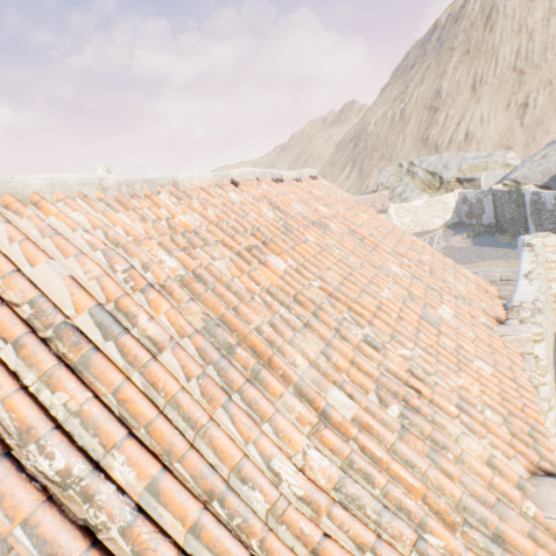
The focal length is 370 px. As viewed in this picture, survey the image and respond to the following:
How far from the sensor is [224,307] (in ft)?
8.39

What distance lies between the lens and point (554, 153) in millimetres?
28935

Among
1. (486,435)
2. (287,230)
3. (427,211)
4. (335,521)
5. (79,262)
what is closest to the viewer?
(335,521)

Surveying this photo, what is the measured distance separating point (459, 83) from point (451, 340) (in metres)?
76.9

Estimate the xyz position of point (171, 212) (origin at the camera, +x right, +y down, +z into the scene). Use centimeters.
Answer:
(-100, -62, 339)

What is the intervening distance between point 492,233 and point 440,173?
13.9 meters

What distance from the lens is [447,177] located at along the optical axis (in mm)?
37985

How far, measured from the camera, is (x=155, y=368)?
6.10 ft

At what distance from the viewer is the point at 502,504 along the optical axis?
2.47m

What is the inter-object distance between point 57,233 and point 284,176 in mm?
4863

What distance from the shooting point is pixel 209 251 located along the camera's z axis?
3.11m

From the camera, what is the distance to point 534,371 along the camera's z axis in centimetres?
561

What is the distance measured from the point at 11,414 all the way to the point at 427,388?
278 cm

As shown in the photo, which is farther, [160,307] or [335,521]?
[160,307]

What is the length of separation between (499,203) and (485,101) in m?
40.7

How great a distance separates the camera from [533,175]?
93.9ft

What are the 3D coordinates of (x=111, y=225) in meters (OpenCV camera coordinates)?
(-1.28, -0.41, 2.74)

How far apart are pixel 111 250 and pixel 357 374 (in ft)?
6.35

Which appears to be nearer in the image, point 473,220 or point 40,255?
point 40,255

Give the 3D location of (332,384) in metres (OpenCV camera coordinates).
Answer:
(0.35, 0.68, 2.50)

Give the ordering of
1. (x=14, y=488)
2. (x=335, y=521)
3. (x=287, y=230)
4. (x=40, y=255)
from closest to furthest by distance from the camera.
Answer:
(x=14, y=488) < (x=335, y=521) < (x=40, y=255) < (x=287, y=230)

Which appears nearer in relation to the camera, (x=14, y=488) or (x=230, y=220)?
(x=14, y=488)

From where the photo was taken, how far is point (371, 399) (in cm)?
272
